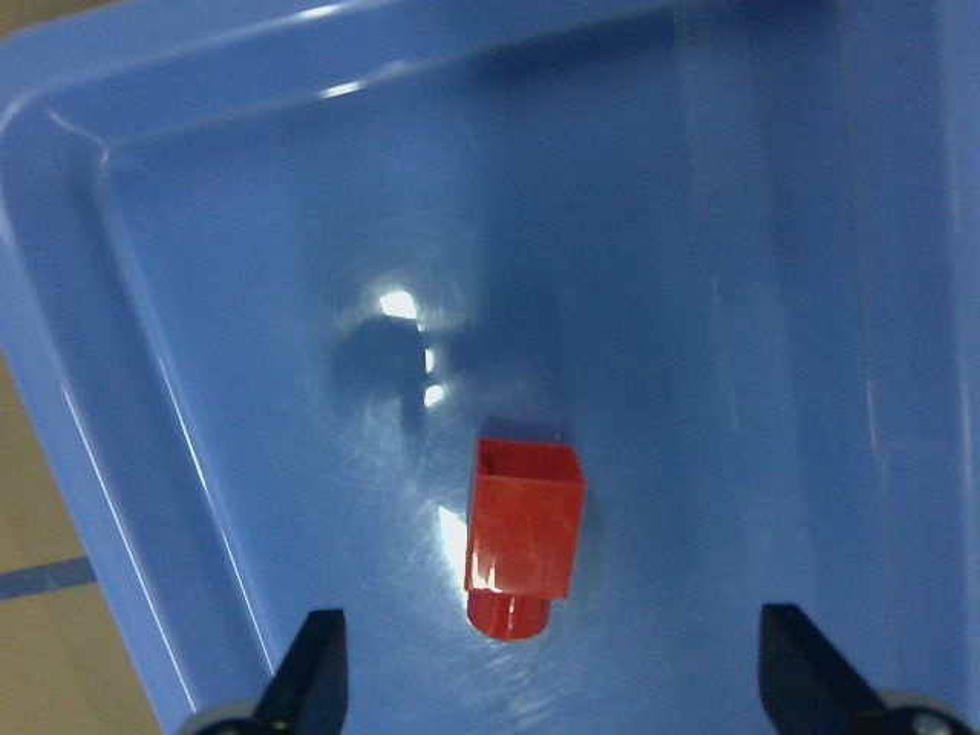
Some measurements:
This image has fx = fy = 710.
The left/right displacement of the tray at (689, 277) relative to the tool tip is 48 millimetres right.
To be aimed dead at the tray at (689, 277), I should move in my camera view up.
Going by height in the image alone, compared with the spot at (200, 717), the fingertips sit higher.
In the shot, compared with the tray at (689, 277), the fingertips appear lower.
